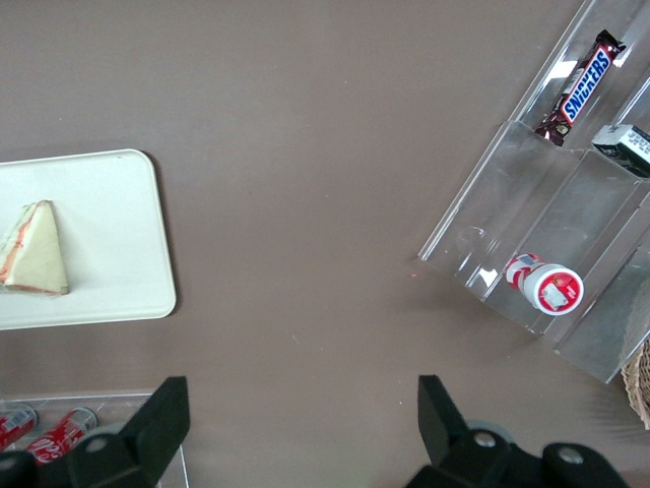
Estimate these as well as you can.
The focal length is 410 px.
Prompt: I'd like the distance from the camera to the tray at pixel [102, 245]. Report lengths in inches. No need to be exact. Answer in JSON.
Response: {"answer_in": 25}

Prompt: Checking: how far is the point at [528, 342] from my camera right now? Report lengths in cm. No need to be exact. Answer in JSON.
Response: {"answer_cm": 61}

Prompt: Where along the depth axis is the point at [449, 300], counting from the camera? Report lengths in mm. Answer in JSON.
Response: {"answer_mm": 609}

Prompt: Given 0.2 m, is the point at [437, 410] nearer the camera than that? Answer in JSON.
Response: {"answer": true}

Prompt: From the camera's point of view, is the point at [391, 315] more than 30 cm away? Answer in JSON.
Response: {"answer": true}

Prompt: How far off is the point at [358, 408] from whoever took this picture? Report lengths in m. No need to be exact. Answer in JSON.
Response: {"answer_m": 0.65}

